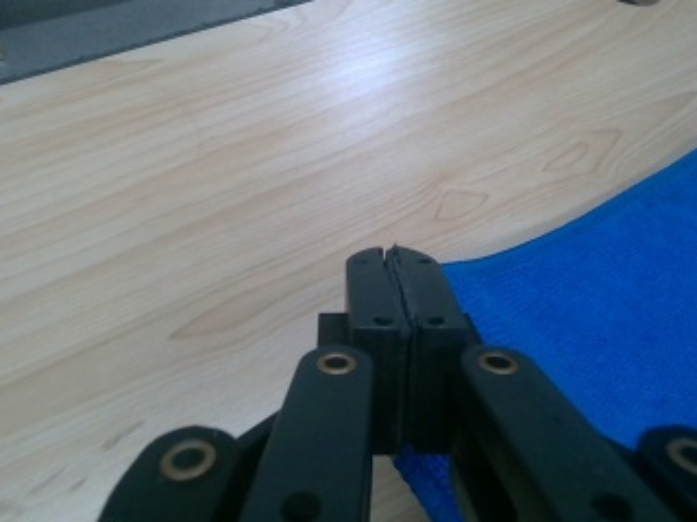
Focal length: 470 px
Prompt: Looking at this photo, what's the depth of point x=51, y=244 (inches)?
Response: 7.8in

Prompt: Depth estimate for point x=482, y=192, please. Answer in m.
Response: 0.232m

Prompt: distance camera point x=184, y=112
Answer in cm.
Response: 24.7cm

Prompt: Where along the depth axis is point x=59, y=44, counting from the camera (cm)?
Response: 117.7cm

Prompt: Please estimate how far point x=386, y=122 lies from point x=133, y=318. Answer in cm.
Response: 15.9cm

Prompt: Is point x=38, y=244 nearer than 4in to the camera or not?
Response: no

